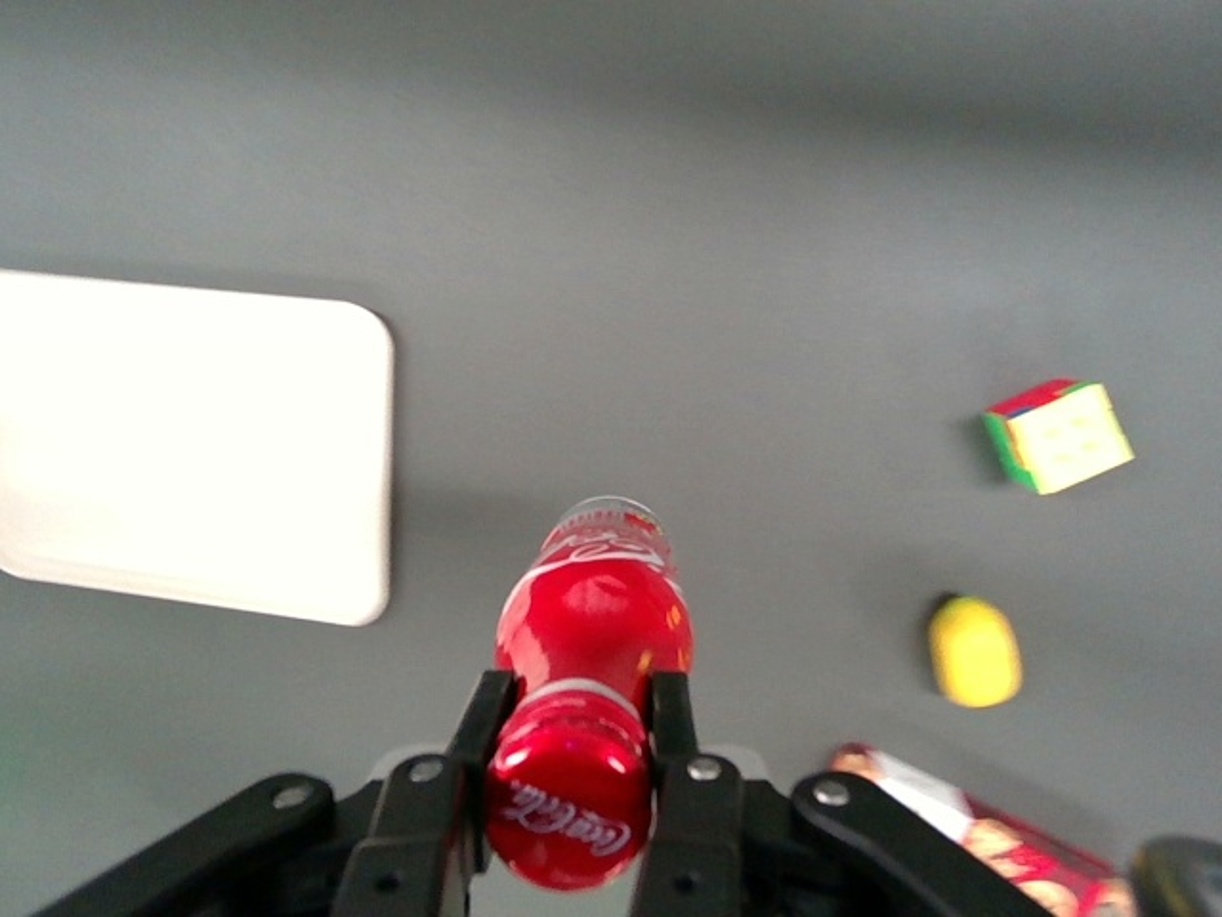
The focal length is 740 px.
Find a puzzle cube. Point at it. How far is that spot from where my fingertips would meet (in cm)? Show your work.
Where the fingertips would meet: pixel (573, 712), depth ≈ 15.5 cm
Puzzle cube: pixel (1058, 434), depth ≈ 47.1 cm
Forward = object depth − fingertip depth = 47.1 − 15.5 = 31.6 cm
Right of the fingertips ≈ 29.3 cm
Down from the fingertips ≈ -6.9 cm
Total distance = √(forward² + right² + down²) = √(31.6² + 29.3² + (-6.9)²) = 43.6 cm
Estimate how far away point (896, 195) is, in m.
0.508
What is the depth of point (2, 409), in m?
0.626
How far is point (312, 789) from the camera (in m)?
0.105
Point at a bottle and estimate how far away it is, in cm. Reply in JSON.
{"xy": [596, 612], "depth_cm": 16.8}
